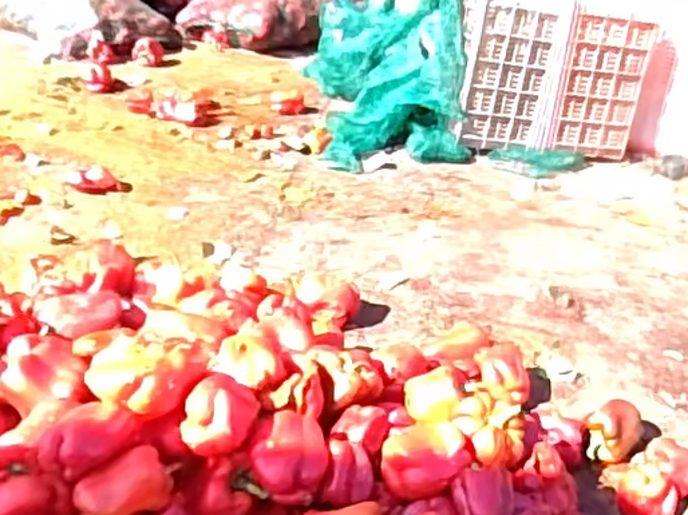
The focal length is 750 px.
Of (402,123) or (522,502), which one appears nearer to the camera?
(522,502)

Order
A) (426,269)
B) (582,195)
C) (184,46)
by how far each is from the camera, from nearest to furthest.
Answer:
(426,269) < (582,195) < (184,46)

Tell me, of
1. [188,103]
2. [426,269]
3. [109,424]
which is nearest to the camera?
[109,424]

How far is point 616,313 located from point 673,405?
9.45 inches

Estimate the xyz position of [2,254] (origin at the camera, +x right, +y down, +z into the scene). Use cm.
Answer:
(-57.8, 0.0, 140.1)

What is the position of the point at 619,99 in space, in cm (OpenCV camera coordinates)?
(60.5, -34.7, 159.4)

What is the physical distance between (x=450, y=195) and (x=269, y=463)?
98.0cm

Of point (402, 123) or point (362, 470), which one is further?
point (402, 123)

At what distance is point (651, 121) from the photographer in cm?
162.3

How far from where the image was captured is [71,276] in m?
1.274

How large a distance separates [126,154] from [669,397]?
3.930 ft

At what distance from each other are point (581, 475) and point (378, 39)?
112.7 cm

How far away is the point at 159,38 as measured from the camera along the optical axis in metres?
2.004

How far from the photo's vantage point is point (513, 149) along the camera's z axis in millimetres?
1724

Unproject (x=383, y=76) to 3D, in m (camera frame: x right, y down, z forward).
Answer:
(0.102, -0.422, 1.798)

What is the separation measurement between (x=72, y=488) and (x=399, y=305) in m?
0.720

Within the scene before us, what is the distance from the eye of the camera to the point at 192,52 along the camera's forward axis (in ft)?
6.757

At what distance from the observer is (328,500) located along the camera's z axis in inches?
32.83

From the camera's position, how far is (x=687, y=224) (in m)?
1.505

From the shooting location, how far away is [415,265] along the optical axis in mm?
1466

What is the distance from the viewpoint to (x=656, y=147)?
1669 millimetres

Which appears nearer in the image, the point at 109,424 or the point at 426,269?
the point at 109,424

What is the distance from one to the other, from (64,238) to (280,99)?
0.658 m
